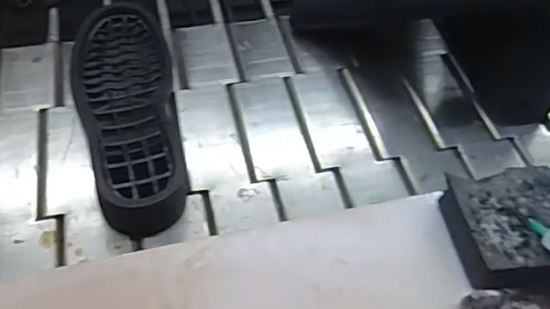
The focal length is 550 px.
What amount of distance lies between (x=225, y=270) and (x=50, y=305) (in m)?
0.123

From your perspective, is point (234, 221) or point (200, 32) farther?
point (200, 32)

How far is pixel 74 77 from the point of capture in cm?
54.7

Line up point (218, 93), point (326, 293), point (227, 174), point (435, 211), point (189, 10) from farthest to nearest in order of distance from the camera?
point (189, 10)
point (218, 93)
point (227, 174)
point (435, 211)
point (326, 293)

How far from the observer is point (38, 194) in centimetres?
49.3

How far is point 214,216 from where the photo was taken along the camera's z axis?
49.5cm

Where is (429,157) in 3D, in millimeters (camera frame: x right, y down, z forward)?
(154, 2, 562)

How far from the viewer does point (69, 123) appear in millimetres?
541

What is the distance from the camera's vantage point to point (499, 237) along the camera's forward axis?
0.414 metres

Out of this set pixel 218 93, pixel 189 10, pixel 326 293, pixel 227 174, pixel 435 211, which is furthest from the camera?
pixel 189 10

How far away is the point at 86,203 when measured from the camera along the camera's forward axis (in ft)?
1.609

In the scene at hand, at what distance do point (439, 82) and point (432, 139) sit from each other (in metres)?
0.189

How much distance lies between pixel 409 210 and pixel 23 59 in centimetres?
43.2

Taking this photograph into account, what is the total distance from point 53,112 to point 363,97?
1.060ft

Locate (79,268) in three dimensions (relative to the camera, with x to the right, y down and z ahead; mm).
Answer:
(-142, 82, 403)

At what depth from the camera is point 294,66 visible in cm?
61.2

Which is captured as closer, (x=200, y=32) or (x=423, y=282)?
(x=423, y=282)

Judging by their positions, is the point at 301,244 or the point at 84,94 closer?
the point at 301,244

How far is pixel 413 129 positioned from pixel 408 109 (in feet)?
0.082

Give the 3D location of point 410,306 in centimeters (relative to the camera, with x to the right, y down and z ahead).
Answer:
(9.7, 10.8, 40.8)

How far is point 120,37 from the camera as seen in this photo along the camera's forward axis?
607mm

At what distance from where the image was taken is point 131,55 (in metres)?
0.596

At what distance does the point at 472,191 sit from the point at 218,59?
31.0 cm
